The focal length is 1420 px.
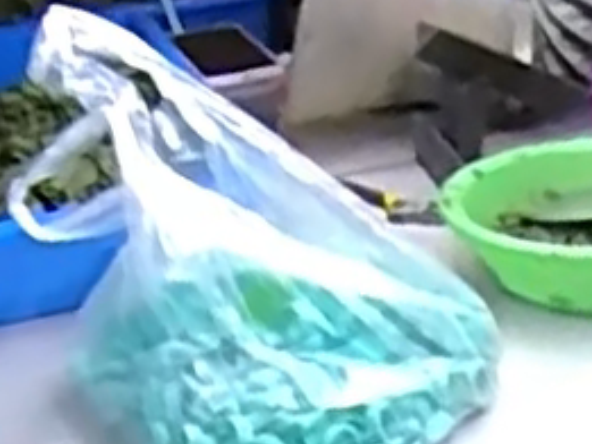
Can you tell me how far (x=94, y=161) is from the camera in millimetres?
1054

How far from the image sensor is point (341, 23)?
3.628ft

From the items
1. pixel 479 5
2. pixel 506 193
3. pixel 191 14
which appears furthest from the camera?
pixel 191 14

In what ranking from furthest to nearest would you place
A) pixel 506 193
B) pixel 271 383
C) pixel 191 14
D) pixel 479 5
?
pixel 191 14 → pixel 479 5 → pixel 506 193 → pixel 271 383

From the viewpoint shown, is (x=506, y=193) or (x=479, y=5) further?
(x=479, y=5)

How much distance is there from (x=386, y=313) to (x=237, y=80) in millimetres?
522

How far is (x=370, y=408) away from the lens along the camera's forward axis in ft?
2.389

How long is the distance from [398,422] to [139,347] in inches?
6.68

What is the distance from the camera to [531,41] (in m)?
1.142

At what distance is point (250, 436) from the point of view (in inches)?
28.84

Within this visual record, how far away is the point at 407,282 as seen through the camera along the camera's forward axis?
2.765ft

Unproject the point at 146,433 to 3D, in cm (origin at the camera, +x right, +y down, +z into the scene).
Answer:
(-8.1, 11.4, 76.0)

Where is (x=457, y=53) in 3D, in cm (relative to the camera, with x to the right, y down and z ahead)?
(12.2, -12.8, 108.0)

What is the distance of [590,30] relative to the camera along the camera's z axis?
1.197 m

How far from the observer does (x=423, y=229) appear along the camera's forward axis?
1059 mm

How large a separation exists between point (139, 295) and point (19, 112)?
0.509 m

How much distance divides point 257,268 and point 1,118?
54.7cm

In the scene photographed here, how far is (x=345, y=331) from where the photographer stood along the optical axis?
0.803 m

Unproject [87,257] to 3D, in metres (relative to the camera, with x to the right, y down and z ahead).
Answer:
(-0.138, 0.023, 0.932)

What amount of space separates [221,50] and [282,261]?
2.415ft

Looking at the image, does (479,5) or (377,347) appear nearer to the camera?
(377,347)

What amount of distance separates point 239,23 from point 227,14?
0.076 feet
